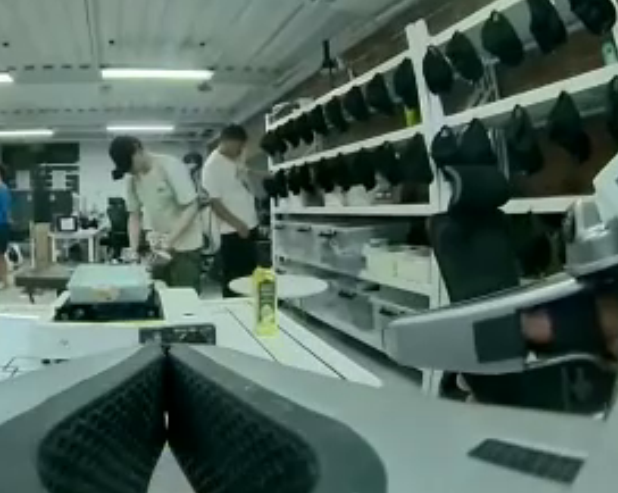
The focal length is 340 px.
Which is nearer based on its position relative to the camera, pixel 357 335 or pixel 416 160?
pixel 416 160

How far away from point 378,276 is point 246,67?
11.601 ft

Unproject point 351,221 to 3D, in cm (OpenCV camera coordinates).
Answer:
(33.7, -19.5, 290.2)

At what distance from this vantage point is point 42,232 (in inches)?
136.37

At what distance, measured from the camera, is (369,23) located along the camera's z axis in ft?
9.93

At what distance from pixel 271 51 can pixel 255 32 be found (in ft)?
1.94

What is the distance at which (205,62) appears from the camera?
13.201ft

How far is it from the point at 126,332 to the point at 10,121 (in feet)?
16.32

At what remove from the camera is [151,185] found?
1.90 metres

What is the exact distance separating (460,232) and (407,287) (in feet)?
3.25

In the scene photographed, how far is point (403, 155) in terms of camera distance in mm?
2138

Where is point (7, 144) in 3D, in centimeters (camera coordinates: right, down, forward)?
(-428.3, -139.8, 351.0)

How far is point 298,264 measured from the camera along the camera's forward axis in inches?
134.55

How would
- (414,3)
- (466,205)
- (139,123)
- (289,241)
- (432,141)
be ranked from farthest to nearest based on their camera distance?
(139,123), (289,241), (414,3), (432,141), (466,205)

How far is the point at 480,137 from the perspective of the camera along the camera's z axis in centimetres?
173.3

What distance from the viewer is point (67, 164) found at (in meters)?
4.07

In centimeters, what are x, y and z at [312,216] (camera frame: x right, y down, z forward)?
(3.7, -27.7, 338.6)

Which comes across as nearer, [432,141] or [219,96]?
[432,141]

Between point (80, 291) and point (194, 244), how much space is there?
1.54 m

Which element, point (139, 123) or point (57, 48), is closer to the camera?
point (57, 48)

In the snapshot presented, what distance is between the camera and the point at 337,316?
3022 mm

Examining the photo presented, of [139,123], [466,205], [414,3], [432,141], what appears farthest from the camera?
[139,123]

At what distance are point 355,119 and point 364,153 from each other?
270 mm
